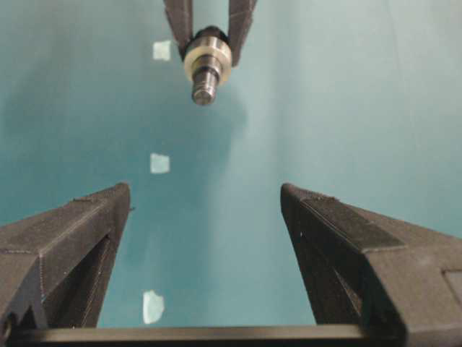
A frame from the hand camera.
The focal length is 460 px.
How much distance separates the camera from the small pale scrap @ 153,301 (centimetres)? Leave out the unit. 24.4
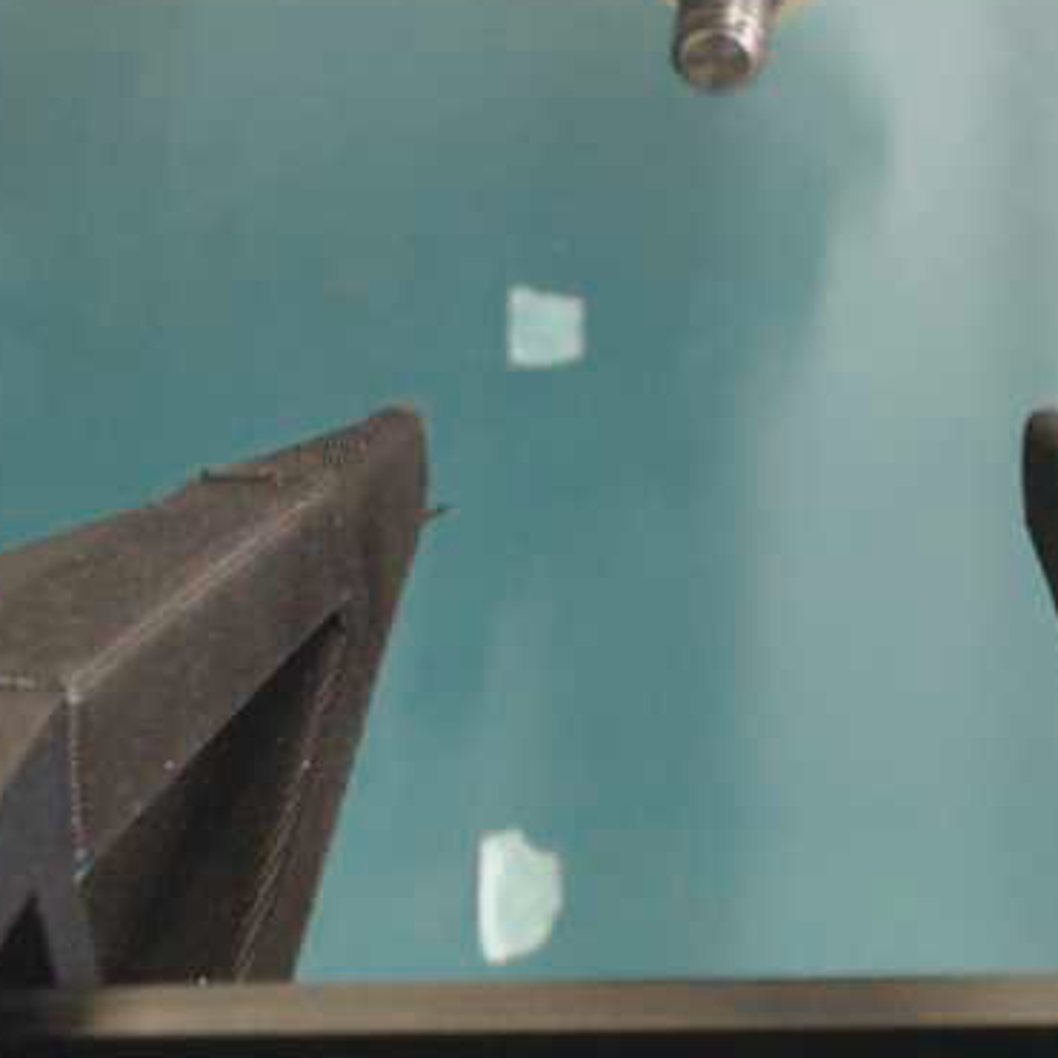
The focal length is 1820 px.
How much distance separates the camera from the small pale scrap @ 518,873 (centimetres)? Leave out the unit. 24.3
